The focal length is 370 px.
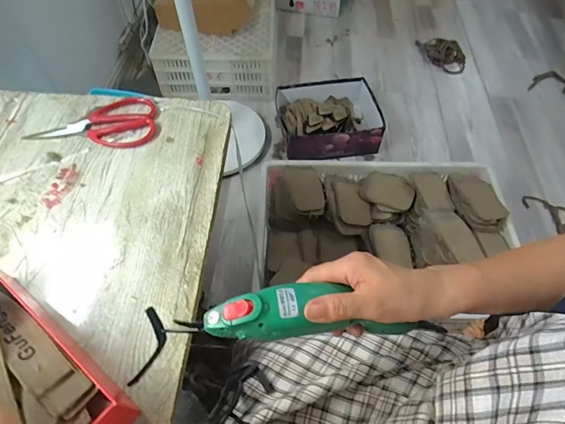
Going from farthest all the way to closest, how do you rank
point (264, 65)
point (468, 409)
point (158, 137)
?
point (264, 65)
point (158, 137)
point (468, 409)

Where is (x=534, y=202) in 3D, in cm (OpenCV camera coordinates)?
(80.3, -3.1, 114.5)

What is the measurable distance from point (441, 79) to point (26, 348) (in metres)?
1.545

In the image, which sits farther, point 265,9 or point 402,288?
point 265,9

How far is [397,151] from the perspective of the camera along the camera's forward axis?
1325 mm

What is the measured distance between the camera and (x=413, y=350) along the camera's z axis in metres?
0.411

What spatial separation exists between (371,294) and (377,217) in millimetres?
658

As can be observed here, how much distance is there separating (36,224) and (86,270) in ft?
0.358

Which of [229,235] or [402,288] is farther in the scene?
[229,235]

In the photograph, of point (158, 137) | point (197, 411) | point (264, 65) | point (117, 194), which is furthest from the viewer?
point (264, 65)

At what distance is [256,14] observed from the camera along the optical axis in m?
1.444

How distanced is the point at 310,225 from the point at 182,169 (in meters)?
0.470

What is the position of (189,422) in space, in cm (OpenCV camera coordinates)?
(-17.6, 40.2, 72.3)

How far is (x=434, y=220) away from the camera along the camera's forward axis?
85.7 cm

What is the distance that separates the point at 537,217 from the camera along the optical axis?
3.683 ft

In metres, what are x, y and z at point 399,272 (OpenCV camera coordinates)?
(0.102, 0.052, 0.318)

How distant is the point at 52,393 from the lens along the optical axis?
0.340m

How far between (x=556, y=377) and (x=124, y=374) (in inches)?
14.87

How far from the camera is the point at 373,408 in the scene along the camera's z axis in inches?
16.35

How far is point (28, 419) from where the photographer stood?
331 millimetres

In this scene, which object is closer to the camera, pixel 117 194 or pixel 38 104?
pixel 117 194

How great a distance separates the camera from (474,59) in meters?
1.504

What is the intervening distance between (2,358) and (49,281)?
120 millimetres
